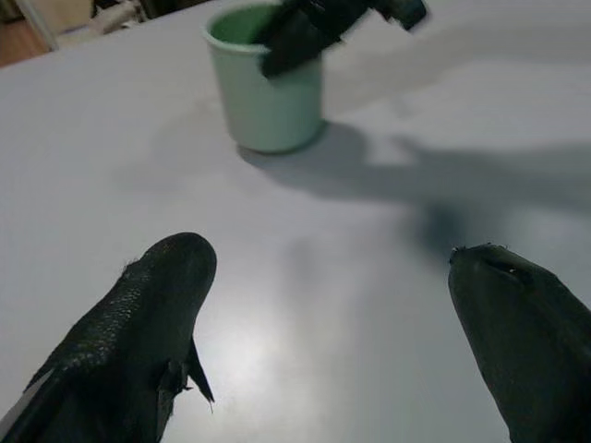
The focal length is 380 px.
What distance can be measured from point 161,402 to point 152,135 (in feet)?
0.96

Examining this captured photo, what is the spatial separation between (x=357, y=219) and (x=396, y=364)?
92 millimetres

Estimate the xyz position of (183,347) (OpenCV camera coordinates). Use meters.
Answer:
(-0.025, 0.027, 0.081)

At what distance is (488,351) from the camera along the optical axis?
84 millimetres

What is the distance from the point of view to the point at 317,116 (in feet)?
0.94

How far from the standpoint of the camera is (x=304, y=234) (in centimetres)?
23.6

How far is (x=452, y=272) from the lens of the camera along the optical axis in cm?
9.9

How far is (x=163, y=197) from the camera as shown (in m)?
0.27

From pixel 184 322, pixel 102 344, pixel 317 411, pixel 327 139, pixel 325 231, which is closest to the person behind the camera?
pixel 102 344

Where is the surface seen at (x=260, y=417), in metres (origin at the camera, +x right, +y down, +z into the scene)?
(-0.017, 0.088, 0.171)

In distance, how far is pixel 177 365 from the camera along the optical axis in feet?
0.25

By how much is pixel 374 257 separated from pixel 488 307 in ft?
0.45

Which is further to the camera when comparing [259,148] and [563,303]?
[259,148]

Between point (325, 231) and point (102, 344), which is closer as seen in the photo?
point (102, 344)

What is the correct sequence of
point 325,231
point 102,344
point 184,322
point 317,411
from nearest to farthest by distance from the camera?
point 102,344, point 184,322, point 317,411, point 325,231

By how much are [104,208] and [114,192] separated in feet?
0.05

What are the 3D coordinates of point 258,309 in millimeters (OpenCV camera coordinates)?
(-22, 48, 206)

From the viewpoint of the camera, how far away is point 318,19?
0.649ft

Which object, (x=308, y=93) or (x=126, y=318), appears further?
(x=308, y=93)

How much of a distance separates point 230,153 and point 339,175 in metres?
0.09

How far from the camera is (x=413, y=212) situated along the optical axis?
23.8cm

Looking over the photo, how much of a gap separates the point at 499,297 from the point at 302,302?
13.6cm

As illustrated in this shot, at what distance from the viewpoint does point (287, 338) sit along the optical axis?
19.4 centimetres
